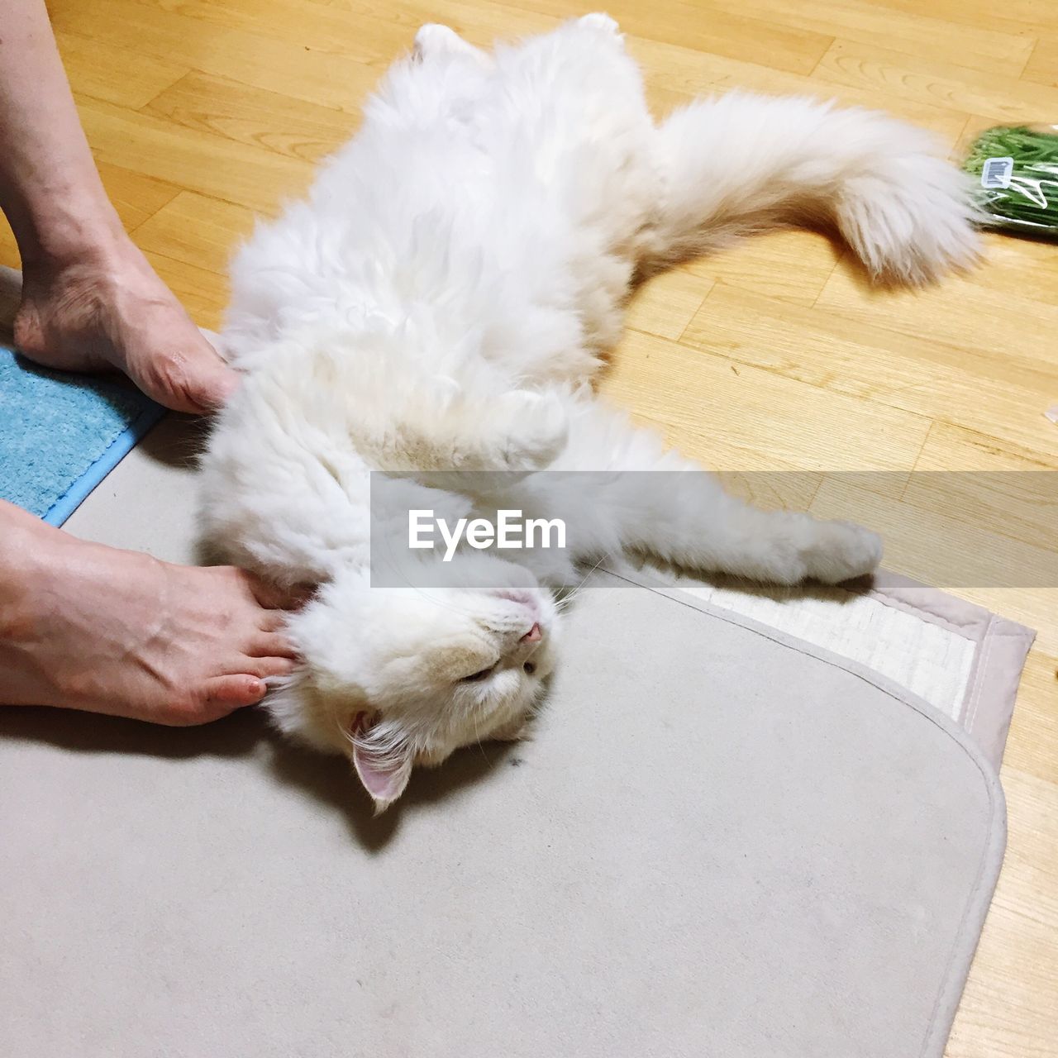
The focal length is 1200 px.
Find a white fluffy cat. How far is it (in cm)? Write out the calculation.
Pixel: (508, 358)
Opposite edges: (273, 713), (730, 97)
Span in the image = √((730 − 273)² + (713 − 97)²) = 767 px
Real span ≈ 45.0 cm
Depth = focal length × real span ÷ span in the image = 1200 × 45.0 ÷ 767 = 70.4 cm
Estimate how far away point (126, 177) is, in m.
0.93
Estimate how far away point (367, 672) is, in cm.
60.3
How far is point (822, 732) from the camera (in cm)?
65.8
